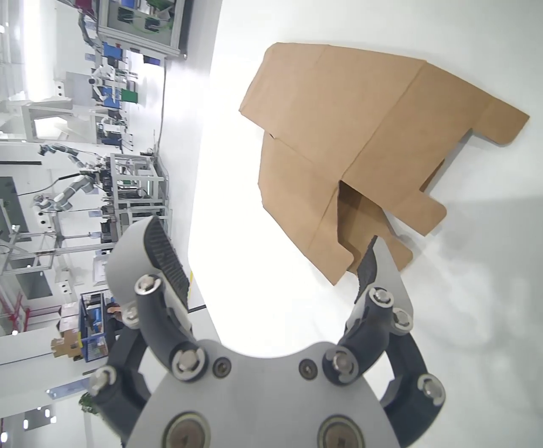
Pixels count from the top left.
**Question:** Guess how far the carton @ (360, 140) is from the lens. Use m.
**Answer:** 0.128

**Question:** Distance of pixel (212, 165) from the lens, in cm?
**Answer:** 39.7

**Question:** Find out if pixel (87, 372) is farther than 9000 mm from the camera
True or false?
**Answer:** False.

